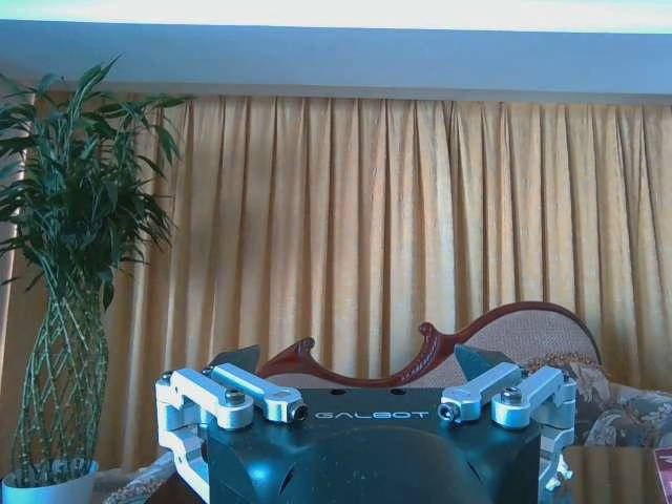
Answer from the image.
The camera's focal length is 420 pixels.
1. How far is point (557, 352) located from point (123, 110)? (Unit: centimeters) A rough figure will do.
226 cm.
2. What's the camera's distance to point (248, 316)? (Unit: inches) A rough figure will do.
97 in.
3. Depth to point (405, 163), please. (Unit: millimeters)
2561 mm.
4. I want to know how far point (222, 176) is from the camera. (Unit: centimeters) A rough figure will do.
255 cm.
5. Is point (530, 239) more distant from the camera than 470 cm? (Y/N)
N.
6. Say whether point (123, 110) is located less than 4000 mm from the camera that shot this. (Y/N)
Y.
